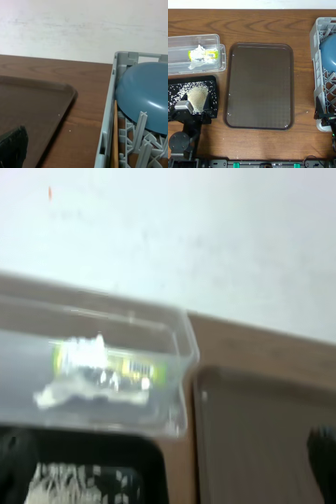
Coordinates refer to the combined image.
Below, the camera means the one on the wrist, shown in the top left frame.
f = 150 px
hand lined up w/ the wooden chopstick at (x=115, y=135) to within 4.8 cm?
no

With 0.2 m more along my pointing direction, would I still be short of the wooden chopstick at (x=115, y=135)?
no

